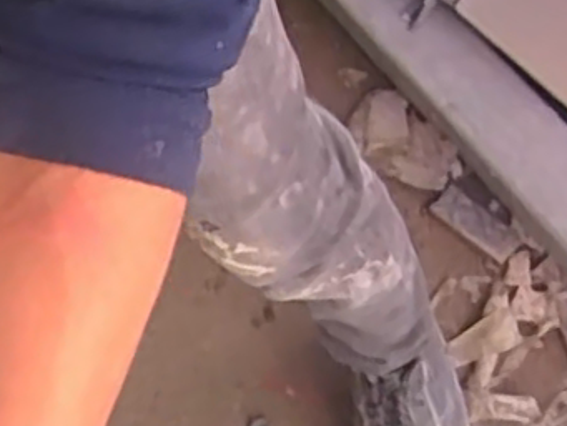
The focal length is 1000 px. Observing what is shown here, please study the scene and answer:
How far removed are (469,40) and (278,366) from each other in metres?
0.449

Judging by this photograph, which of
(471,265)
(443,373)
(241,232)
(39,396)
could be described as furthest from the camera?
(471,265)

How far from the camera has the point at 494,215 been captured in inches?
46.58

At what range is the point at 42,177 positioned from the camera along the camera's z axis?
13.03 inches

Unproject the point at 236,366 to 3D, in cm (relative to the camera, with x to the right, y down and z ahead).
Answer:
(-5.2, 17.5, 115.2)

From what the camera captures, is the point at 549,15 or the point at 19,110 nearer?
the point at 19,110

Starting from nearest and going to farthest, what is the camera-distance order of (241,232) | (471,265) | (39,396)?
(39,396), (241,232), (471,265)

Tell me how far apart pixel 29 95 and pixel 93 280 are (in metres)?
0.066

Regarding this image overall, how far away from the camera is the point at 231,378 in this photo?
114.9 cm

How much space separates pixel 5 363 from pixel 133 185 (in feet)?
0.224

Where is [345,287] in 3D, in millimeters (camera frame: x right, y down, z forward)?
(48, 57, 772)

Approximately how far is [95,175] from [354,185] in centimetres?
40.4

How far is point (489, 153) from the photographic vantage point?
113.7cm

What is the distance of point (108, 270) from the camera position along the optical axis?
328 mm

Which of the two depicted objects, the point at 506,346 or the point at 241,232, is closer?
the point at 241,232

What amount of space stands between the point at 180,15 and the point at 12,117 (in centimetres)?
6.6

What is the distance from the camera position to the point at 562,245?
107.5 centimetres

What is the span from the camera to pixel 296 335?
1.158 metres

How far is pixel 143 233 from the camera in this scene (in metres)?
0.340

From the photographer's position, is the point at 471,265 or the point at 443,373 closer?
the point at 443,373

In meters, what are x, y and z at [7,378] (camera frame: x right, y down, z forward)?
(-0.083, 0.050, 0.315)

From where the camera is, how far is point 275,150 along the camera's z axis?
63.0 cm

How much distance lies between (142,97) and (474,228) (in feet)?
2.891
